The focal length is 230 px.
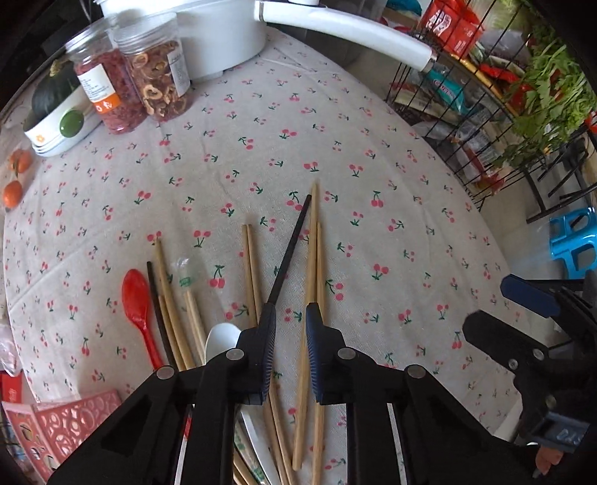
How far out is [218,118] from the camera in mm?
205

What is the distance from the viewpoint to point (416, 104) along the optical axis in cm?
31.3

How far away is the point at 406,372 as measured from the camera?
0.065m

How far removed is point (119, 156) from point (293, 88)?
219mm

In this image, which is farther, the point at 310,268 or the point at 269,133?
the point at 269,133

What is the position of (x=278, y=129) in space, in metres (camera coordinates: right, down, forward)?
(-0.013, -0.123, 0.208)

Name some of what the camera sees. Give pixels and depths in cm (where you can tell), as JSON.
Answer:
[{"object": "squash", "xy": [53, 91]}, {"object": "cherry-print tablecloth", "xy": [261, 157], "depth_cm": 19.6}, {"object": "pink basket", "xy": [63, 421]}, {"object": "long handle", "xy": [343, 28]}, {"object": "white spoon", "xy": [220, 337], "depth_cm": 13.7}, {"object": "black chopstick", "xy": [289, 251], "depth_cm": 17.2}]

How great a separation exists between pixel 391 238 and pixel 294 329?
4.39 inches

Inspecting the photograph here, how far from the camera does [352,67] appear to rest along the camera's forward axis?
75.2 centimetres

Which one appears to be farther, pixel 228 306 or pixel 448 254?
pixel 448 254

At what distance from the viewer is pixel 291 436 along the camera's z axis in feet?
0.437

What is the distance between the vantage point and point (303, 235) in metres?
0.180

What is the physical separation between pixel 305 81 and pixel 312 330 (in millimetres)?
293

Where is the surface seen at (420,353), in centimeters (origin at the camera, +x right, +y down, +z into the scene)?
(11.0, 8.7, 15.9)

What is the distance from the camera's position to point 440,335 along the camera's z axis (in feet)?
0.539

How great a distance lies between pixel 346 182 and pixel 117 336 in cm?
24.1

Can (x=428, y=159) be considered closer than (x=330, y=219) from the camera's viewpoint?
No

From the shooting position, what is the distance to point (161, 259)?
159 millimetres
